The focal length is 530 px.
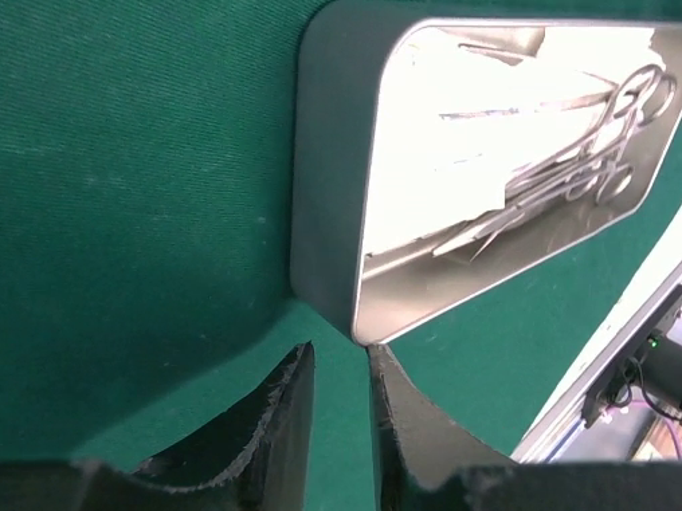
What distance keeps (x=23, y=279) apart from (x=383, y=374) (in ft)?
0.247

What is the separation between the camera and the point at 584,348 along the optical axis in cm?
41.7

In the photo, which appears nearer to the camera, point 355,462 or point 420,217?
point 420,217

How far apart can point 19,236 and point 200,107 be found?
0.142ft

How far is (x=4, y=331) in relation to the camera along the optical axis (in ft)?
0.354

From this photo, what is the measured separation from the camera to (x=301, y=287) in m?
0.149

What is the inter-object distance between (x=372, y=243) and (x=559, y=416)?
1.292 feet

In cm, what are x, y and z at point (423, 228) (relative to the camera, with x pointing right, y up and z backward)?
(2.8, 0.9, -17.3)

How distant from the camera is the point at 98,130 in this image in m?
0.103

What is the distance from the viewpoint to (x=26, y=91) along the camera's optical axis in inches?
3.64

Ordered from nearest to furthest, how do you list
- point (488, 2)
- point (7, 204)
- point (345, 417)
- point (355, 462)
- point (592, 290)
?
point (7, 204), point (488, 2), point (345, 417), point (355, 462), point (592, 290)

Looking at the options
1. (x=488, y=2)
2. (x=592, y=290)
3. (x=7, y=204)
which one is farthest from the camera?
(x=592, y=290)

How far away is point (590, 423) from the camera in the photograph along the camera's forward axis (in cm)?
54.0

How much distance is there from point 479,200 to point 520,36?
0.180 ft

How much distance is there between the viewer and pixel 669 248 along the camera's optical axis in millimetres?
470

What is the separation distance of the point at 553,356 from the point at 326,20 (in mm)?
318

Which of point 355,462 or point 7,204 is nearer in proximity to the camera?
point 7,204

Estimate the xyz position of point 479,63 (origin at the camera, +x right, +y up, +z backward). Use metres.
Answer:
(0.039, 0.054, -0.146)

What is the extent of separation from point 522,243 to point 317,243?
10.4cm

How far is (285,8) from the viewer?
116mm

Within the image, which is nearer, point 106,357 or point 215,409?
point 106,357

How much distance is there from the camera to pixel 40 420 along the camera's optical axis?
12.2cm

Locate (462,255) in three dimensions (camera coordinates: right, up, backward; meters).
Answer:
(0.044, 0.000, -0.189)
